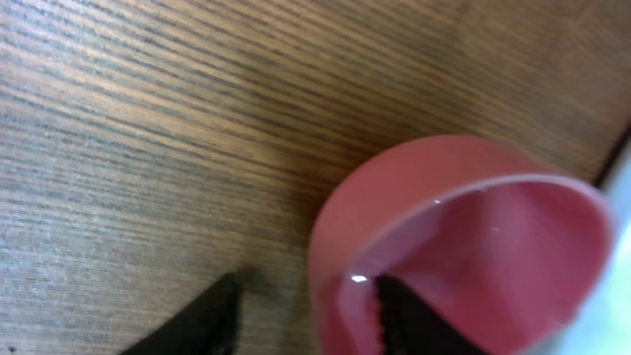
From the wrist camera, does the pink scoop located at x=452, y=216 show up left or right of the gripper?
My answer: right.
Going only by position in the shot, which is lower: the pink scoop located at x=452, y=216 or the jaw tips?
In the shot, the jaw tips appear lower than the pink scoop located at x=452, y=216.
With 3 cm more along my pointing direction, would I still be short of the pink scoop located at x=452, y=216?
no
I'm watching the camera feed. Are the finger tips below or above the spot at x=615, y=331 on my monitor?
The finger tips appear above the spot at x=615, y=331 in the photo.
